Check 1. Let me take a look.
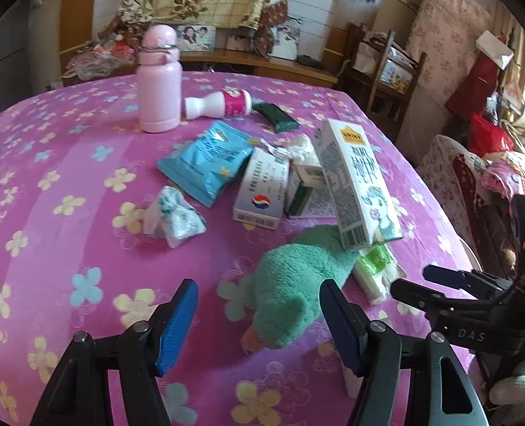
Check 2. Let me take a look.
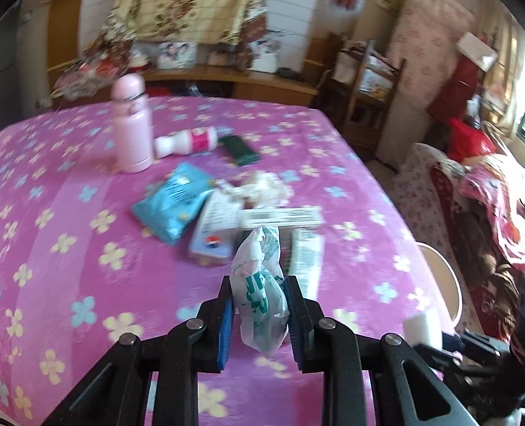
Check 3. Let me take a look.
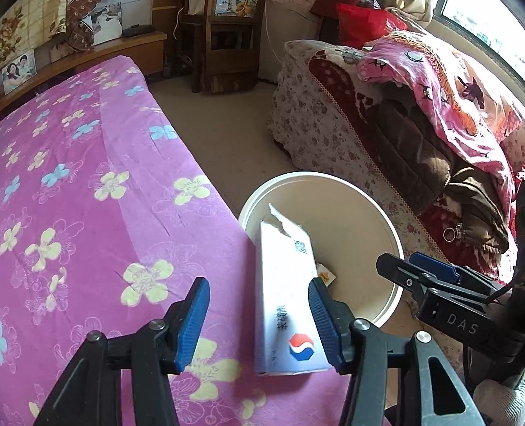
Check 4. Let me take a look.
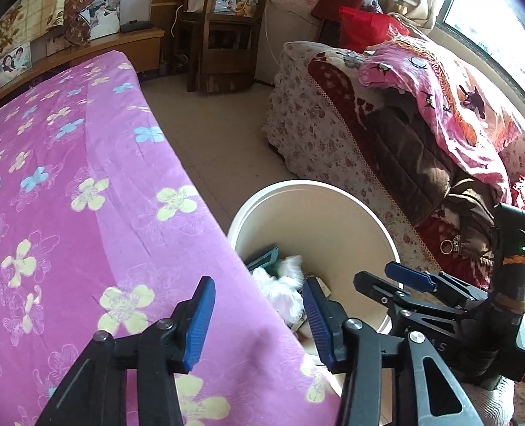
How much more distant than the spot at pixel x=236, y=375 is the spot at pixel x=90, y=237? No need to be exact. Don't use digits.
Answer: one inch
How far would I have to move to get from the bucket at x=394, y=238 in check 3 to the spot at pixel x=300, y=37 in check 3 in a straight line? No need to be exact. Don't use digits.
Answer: fifty-seven inches
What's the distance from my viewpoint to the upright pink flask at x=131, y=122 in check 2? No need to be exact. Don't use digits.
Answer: eleven inches
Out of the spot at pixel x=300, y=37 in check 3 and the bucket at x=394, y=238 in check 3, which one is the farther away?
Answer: the spot at pixel x=300, y=37 in check 3
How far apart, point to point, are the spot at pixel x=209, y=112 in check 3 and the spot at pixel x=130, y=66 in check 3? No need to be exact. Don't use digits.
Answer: twenty-eight inches
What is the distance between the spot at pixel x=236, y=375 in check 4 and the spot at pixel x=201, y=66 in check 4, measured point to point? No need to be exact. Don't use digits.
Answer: fifty-one inches
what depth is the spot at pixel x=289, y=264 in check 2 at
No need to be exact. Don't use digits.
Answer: nine inches
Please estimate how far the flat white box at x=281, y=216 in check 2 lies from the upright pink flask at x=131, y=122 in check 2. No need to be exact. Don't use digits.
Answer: ten inches
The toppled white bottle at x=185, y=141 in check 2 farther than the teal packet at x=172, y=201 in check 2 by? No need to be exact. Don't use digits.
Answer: four inches
